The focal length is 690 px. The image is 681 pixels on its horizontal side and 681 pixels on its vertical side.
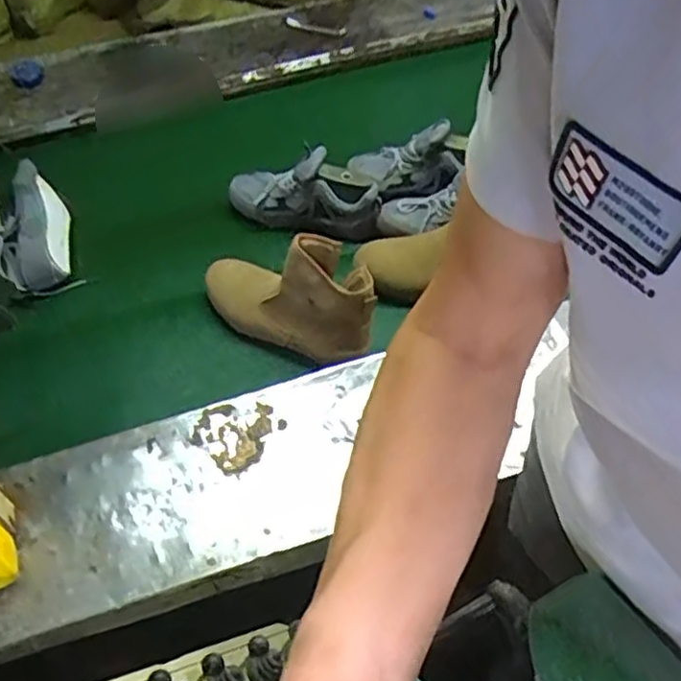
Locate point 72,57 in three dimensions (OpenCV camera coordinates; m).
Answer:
(-0.545, -0.575, 1.421)

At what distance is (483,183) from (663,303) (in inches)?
4.18

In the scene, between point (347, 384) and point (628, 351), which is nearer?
point (628, 351)

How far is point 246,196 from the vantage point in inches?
46.54

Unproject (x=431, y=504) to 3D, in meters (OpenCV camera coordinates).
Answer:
(0.050, 0.091, 0.382)

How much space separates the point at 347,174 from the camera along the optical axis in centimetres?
113.7

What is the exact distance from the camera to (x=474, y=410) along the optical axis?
0.410m

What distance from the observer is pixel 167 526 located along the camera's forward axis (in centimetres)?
82.1

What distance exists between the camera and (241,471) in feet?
2.818

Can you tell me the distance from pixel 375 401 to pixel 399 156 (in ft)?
2.827

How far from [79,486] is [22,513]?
3.09 inches

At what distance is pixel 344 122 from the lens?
1474 mm

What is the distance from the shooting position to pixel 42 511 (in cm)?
83.8

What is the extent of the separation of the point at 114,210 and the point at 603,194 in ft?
4.210

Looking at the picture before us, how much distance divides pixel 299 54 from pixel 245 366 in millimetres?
713

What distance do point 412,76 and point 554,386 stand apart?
1083mm

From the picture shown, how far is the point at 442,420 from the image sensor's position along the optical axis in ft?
1.297

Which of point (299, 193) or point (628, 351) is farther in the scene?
point (299, 193)

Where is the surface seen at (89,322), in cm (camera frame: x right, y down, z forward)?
(-39.2, -2.8, 107.5)

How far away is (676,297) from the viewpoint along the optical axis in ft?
0.868

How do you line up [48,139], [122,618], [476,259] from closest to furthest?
[476,259], [122,618], [48,139]

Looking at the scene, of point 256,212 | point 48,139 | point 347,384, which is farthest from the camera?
point 48,139

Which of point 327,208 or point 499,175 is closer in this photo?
point 499,175
